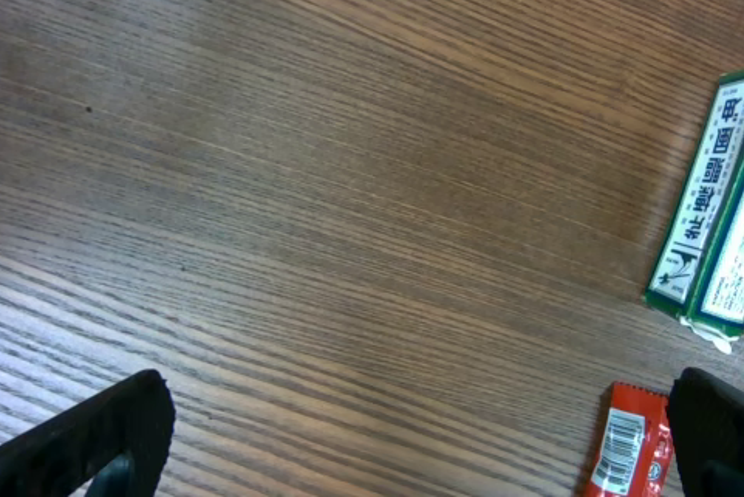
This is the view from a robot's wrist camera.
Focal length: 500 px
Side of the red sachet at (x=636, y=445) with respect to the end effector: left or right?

Going by the photo, right.

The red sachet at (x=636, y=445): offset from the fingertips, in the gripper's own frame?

Go 3.5 inches to the right, 3.9 inches down and 2.8 inches forward.

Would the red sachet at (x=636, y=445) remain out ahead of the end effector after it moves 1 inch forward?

yes

